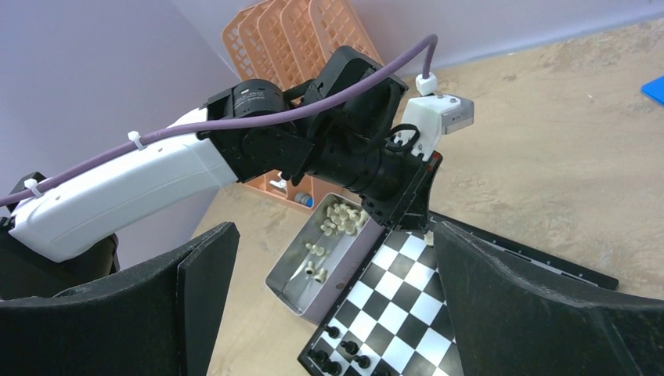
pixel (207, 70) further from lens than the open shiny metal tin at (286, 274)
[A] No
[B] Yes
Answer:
B
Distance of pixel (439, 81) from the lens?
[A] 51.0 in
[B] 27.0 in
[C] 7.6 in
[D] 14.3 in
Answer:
B
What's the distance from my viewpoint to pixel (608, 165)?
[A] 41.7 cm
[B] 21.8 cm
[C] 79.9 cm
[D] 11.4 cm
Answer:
A
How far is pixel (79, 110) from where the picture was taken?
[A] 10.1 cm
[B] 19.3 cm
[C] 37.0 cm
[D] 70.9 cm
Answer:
D
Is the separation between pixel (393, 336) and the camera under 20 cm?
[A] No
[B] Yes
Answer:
A
